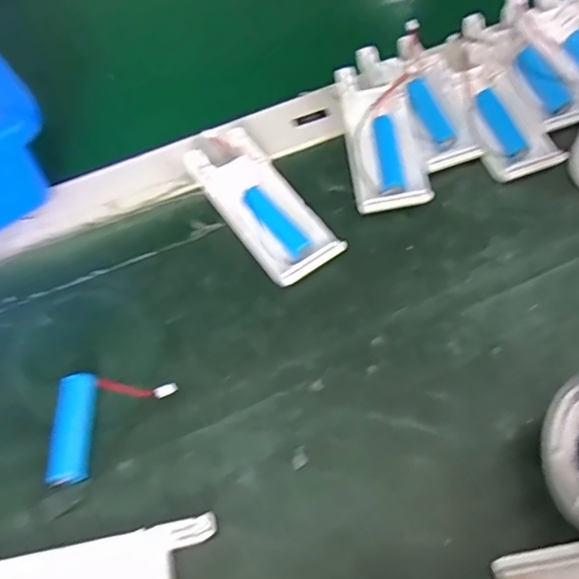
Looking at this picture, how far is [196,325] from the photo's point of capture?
0.306 meters

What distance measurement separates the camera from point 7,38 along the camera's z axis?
0.820 meters

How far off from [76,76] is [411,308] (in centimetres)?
77.1

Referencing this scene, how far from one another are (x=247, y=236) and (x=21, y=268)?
0.129 m

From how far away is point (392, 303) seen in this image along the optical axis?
1.022 ft

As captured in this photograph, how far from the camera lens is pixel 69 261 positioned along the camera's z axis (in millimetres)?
326

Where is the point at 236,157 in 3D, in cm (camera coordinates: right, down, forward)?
(-3.1, -7.8, 34.3)

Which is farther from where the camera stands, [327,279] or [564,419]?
[327,279]

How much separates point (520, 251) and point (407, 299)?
0.235 ft

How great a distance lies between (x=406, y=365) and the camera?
11.59 inches

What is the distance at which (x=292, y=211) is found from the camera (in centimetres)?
32.8

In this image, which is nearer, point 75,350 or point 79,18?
point 75,350

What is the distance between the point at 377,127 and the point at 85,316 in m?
0.201

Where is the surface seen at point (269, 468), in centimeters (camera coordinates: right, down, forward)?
(-0.9, 8.3, 27.0)

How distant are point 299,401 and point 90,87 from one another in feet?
2.555

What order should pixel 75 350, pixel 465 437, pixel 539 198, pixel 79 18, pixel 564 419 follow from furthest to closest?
pixel 79 18
pixel 539 198
pixel 75 350
pixel 465 437
pixel 564 419

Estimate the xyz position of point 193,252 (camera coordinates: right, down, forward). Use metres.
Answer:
(-0.054, -0.021, 0.328)

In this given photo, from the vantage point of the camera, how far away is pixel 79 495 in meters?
0.268

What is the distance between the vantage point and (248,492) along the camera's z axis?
0.264 m

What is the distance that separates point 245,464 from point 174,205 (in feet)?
0.513

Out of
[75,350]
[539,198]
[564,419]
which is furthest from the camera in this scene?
[539,198]

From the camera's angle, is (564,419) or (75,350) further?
(75,350)

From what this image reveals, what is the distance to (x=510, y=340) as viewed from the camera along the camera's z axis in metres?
0.297
